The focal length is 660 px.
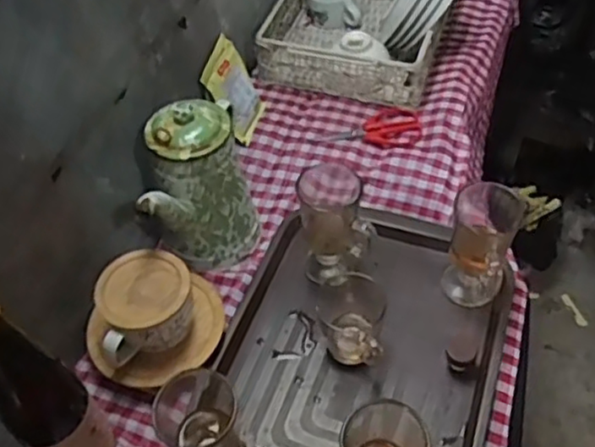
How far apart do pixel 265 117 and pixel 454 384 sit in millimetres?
454

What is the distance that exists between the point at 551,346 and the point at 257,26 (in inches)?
38.78

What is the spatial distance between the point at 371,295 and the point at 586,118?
0.780 m

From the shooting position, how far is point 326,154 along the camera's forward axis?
90.7 cm

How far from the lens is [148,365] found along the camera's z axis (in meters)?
0.722

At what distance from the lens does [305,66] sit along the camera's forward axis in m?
0.955

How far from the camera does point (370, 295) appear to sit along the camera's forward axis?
0.783 m

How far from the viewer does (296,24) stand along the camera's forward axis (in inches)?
41.60

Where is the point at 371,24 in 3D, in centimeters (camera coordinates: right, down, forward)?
(11.8, -31.6, 104.7)

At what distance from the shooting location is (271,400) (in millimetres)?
719

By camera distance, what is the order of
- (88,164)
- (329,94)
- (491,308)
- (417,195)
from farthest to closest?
(329,94), (417,195), (491,308), (88,164)

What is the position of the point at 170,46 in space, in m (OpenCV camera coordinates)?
(-0.151, -0.209, 0.781)

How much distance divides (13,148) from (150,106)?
0.674 ft

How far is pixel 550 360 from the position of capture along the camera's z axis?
1.467m

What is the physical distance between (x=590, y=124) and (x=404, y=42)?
0.550m

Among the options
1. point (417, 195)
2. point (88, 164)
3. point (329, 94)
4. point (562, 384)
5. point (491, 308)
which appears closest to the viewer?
point (88, 164)

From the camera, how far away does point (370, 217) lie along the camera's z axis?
0.859m

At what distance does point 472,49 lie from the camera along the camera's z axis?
103.4 centimetres

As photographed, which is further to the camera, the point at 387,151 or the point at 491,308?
the point at 387,151

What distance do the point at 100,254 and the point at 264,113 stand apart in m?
0.332

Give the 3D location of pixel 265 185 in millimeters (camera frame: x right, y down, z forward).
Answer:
(-44, -52, 906)

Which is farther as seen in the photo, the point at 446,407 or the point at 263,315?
the point at 263,315

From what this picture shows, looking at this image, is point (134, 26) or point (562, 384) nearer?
point (134, 26)
